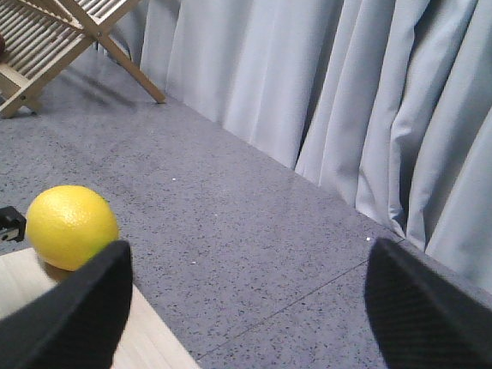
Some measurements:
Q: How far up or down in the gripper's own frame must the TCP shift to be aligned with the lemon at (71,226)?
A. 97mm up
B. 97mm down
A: B
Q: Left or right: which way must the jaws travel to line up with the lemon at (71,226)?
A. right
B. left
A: B
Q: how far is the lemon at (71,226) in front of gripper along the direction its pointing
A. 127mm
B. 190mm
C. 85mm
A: B
